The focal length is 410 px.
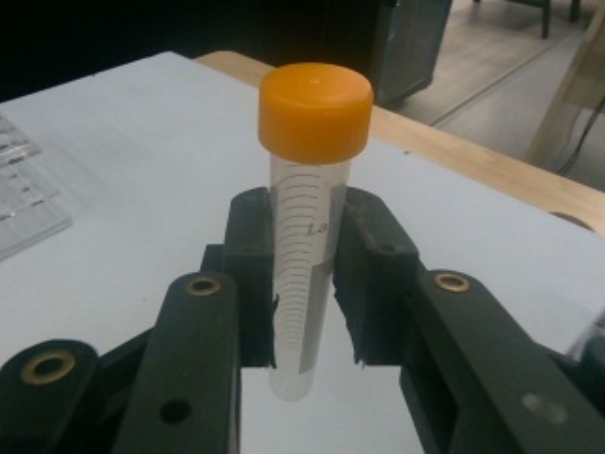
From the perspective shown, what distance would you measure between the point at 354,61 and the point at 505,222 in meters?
1.30

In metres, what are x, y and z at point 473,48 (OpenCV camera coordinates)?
(1.094, -1.150, 2.712)

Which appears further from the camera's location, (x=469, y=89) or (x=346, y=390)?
(x=469, y=89)

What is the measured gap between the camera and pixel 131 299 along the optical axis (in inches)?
10.48

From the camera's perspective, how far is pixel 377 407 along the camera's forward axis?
224mm

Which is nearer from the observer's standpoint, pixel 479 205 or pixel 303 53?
pixel 479 205

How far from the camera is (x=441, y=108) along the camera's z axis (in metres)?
2.04

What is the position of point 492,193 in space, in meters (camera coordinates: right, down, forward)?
(0.166, -0.029, 0.372)

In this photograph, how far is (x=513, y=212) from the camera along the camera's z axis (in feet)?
1.16

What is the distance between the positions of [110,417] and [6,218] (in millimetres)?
290

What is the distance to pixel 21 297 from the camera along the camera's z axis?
0.857 feet

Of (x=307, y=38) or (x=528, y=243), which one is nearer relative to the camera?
(x=528, y=243)

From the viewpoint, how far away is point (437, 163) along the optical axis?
442 millimetres

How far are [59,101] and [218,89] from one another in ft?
0.62

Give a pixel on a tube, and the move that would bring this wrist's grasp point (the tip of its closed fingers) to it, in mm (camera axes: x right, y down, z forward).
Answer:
[307, 263], offset (0, 2, -21)

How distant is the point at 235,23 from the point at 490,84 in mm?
1585

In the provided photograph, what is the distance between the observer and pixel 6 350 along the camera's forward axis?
0.23m

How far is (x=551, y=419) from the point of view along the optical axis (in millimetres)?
48
